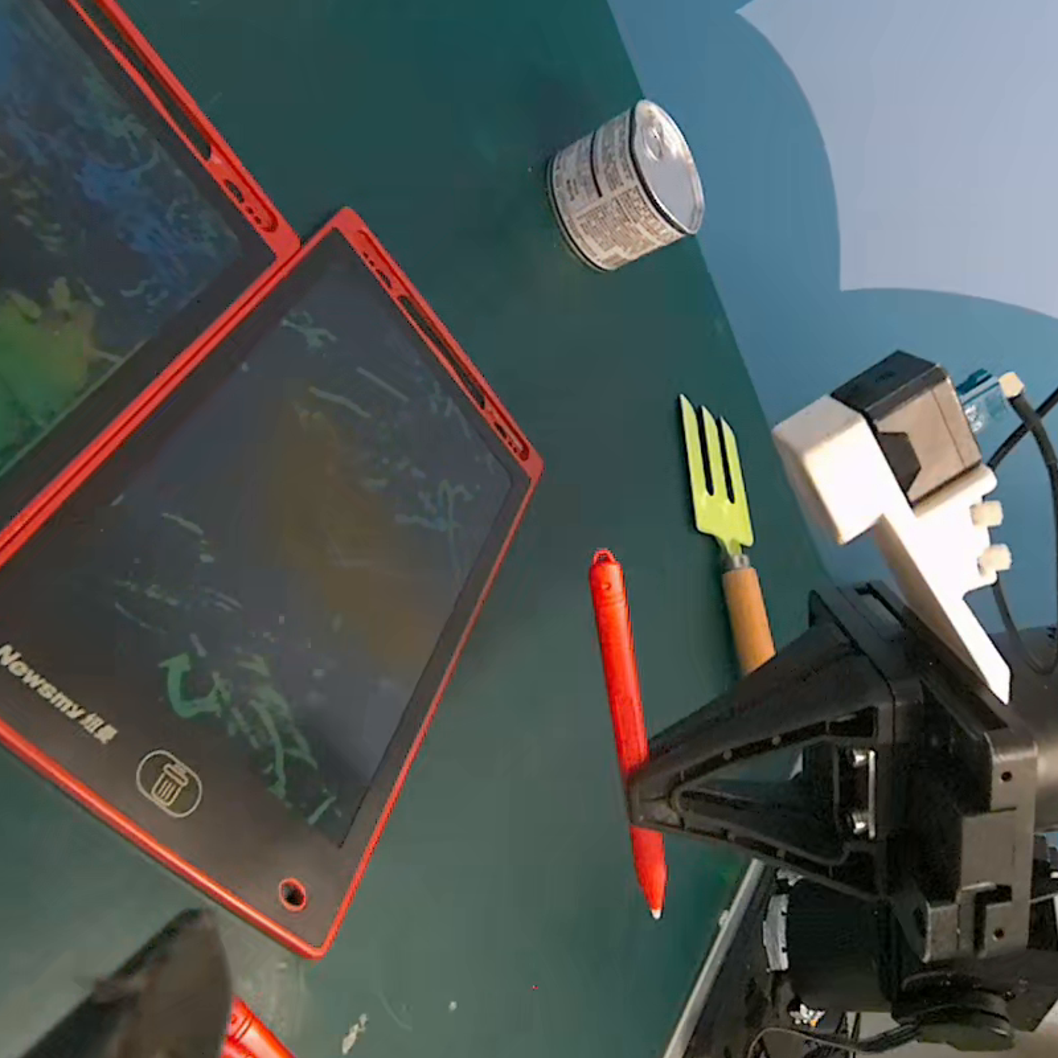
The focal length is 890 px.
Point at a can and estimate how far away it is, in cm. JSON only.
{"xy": [626, 177], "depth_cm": 47.4}
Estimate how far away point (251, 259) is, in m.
0.32
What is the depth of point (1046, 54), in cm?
58.0
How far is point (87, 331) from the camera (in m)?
0.26
